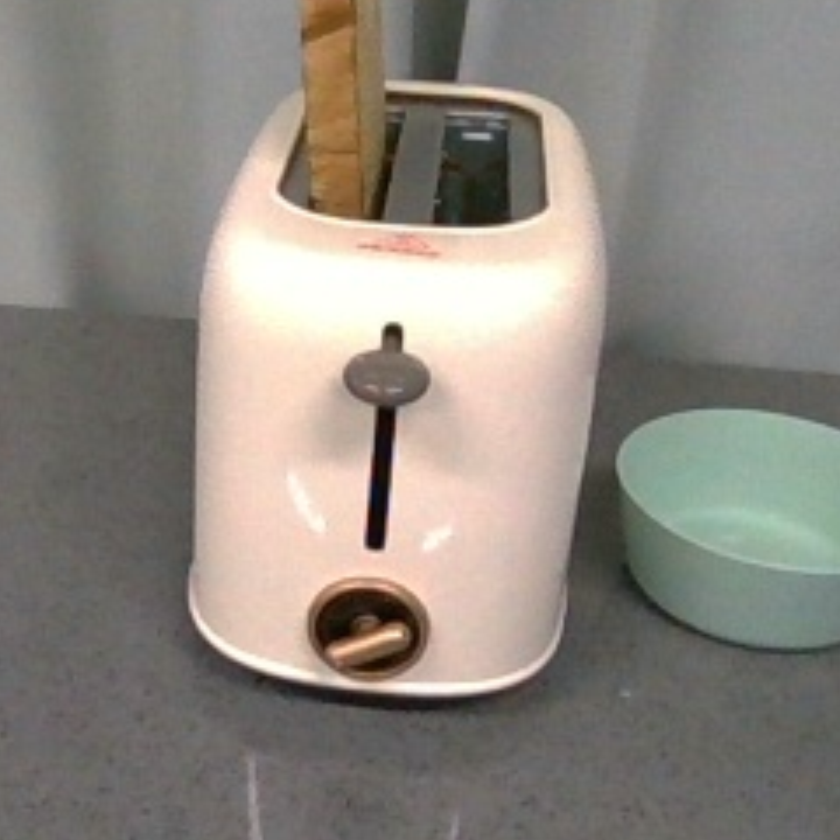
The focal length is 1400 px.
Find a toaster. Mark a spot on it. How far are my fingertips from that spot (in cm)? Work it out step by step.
Where the fingertips would meet: at (359, 822), depth ≈ 10.2 cm
Toaster: at (397, 365), depth ≈ 38.8 cm
Forward = object depth − fingertip depth = 38.8 − 10.2 = 28.6 cm
Right of the fingertips ≈ 3.6 cm
Down from the fingertips ≈ -6.6 cm
Distance = √(forward² + right² + down²) = √(28.6² + 3.6² + (-6.6)²) = 29.6 cm
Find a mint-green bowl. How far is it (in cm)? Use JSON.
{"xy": [778, 526], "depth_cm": 57.8}
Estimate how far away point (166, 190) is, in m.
0.737
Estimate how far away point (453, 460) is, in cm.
41.5
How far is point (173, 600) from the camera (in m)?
0.536
